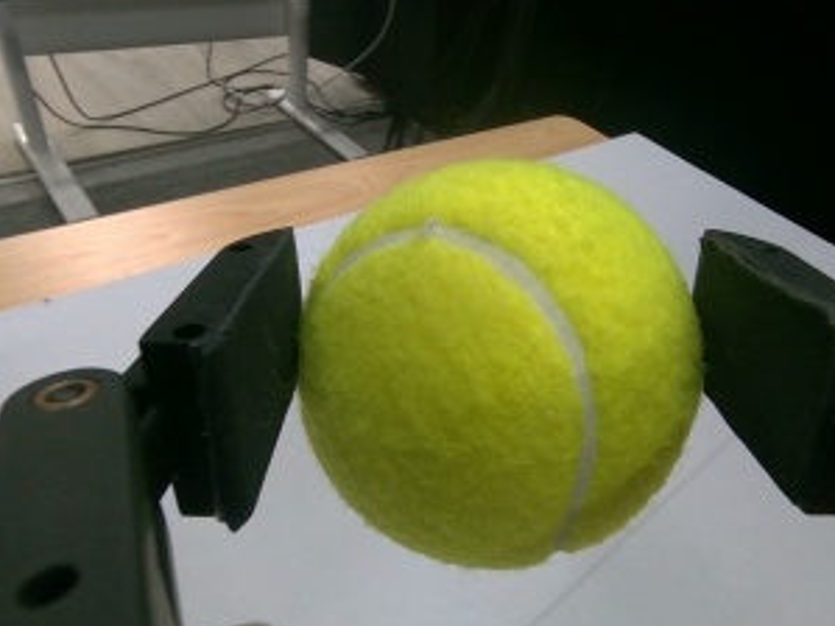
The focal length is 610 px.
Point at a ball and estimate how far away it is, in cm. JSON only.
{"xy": [501, 361], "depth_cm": 8.3}
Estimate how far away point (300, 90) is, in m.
2.022
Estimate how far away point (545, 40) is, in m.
1.576
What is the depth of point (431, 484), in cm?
9.1
